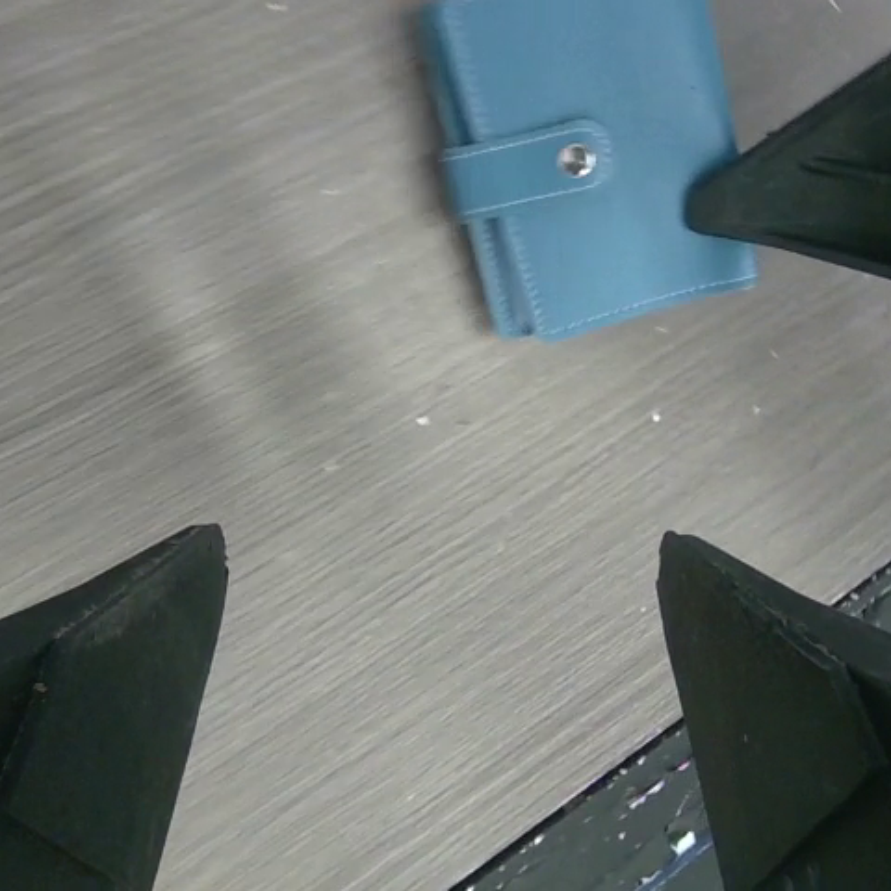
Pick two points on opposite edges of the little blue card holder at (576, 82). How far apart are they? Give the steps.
Actual size: about 8.5 cm
Edges: (447, 178), (732, 130)
Apparent size = sqrt((732 - 447)^2 + (178 - 130)^2) = 289 px
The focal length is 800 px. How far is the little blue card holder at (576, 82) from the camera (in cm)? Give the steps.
Distance = focal length * actual size / apparent size = 800 * 8.5 / 289 = 23.5 cm
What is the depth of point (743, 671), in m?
0.11
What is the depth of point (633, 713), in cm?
33.2
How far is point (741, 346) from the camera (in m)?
0.32
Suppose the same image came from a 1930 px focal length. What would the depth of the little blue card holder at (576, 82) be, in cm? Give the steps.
Distance = focal length * actual size / apparent size = 1930 * 8.5 / 289 = 56.8 cm
